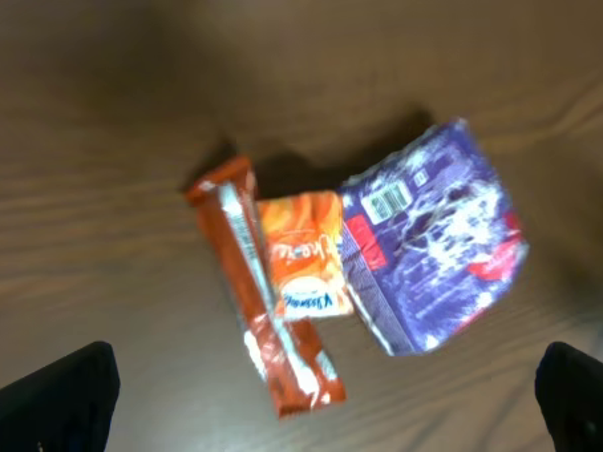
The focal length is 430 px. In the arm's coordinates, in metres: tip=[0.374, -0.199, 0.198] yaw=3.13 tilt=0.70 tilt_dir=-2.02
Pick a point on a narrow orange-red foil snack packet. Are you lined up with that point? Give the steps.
Narrow orange-red foil snack packet: at (290, 358)
Where the gripper would land if it went straight down: (216, 312)
Error right in the picture ≈ 0.043 m
Error up in the picture ≈ -0.027 m
Picture right, in the arm's axes = (cos(yaw), sin(yaw)) = (cos(3.13), sin(3.13)) = (-1.000, 0.012)
Picture up, in the arm's axes = (-sin(yaw), cos(yaw)) = (-0.012, -1.000)
Move = error right × picture right + error up × picture up = 0.043 × (-1.000, 0.012) + (-0.027) × (-0.012, -1.000) = (-0.043, 0.028) m
Goal = tip + move = (0.374, -0.199) + (-0.043, 0.028) = (0.331, -0.171) m
Distance to move = √((-0.043)² + 0.028²) = 0.051 m
Lined up (within 0.02 m)? 0.051 ≥ 0.02, so no
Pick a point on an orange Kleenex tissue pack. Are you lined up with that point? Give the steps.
Orange Kleenex tissue pack: at (299, 218)
Where the gripper would land if it went straight down: (216, 312)
Error right in the picture ≈ 0.038 m
Error up in the picture ≈ 0.057 m
Picture right, in the arm's axes = (cos(yaw), sin(yaw)) = (cos(3.13), sin(3.13)) = (-1.000, 0.012)
Picture up, in the arm's axes = (-sin(yaw), cos(yaw)) = (-0.012, -1.000)
Move = error right × picture right + error up × picture up = 0.038 × (-1.000, 0.012) + 0.057 × (-0.012, -1.000) = (-0.039, -0.057) m
Goal = tip + move = (0.374, -0.199) + (-0.039, -0.057) = (0.335, -0.256) m
Distance to move = √((-0.039)² + (-0.057)²) = 0.069 m
Lined up (within 0.02 m)? 0.069 ≥ 0.02, so no
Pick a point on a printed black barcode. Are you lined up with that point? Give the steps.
Printed black barcode: at (384, 204)
Where the gripper would land if it went straight down: (216, 312)
Error right in the picture ≈ 0.095 m
Error up in the picture ≈ 0.070 m
Picture right, in the arm's axes = (cos(yaw), sin(yaw)) = (cos(3.13), sin(3.13)) = (-1.000, 0.012)
Picture up, in the arm's axes = (-sin(yaw), cos(yaw)) = (-0.012, -1.000)
Move = error right × picture right + error up × picture up = 0.095 × (-1.000, 0.012) + 0.070 × (-0.012, -1.000) = (-0.096, -0.069) m
Goal = tip + move = (0.374, -0.199) + (-0.096, -0.069) = (0.278, -0.268) m
Distance to move = √((-0.096)² + (-0.069)²) = 0.118 m
Lined up (within 0.02 m)? 0.118 ≥ 0.02, so no
